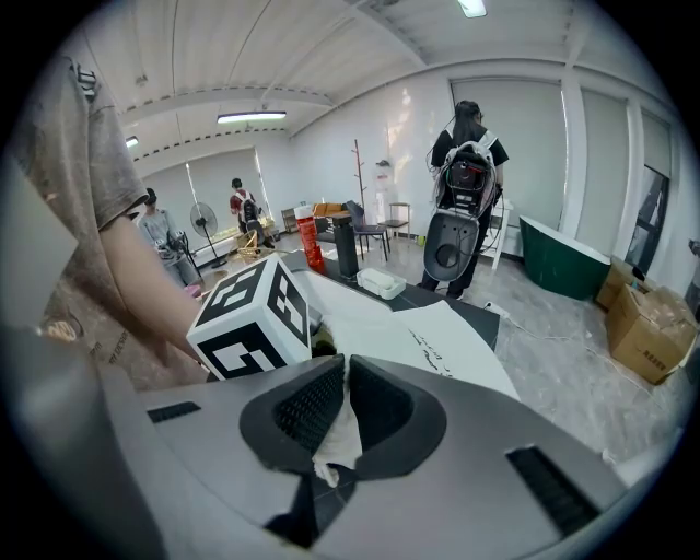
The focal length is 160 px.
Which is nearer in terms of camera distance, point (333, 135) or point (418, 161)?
point (418, 161)

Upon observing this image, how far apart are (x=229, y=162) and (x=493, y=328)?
542.2 centimetres

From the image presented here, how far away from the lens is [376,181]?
2.621m

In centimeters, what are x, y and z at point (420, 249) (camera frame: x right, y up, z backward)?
(110.3, 40.6, -242.4)

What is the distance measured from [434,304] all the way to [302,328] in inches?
12.00

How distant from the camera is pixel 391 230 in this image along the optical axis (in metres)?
2.900

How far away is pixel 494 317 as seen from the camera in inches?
10.81

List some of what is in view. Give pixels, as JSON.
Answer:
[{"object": "person", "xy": [469, 117]}, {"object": "dark green tub", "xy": [564, 256]}]

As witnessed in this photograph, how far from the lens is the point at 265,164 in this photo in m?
3.769

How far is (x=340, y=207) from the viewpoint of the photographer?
3740mm

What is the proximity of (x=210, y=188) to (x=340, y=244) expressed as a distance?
16.043ft

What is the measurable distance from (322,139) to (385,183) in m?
2.077

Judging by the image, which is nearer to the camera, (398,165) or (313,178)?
(398,165)

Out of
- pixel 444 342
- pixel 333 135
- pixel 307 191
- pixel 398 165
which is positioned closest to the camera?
pixel 444 342

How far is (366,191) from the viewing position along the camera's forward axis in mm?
3024

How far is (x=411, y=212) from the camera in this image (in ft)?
8.709

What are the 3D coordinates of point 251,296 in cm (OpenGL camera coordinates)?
(-5.7, -1.2, -8.8)

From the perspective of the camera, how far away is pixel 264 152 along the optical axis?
361.6 cm
